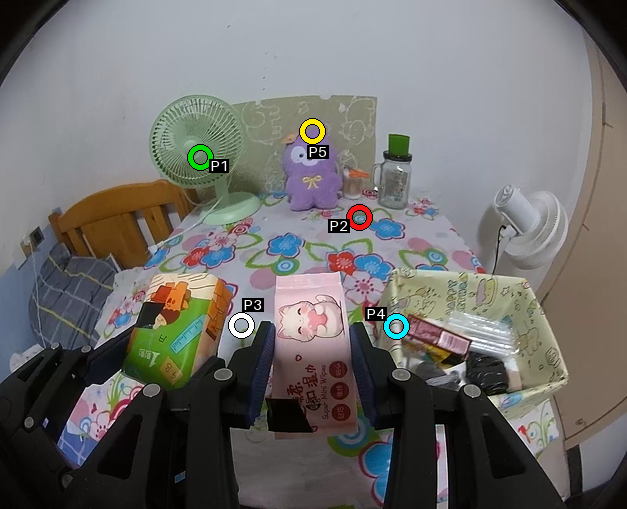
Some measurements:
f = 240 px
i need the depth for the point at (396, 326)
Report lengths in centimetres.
about 19.1 cm
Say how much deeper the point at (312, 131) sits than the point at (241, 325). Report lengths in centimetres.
about 24.6 cm
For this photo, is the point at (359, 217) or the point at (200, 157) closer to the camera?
the point at (200, 157)
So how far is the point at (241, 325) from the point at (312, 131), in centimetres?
about 51.7 cm
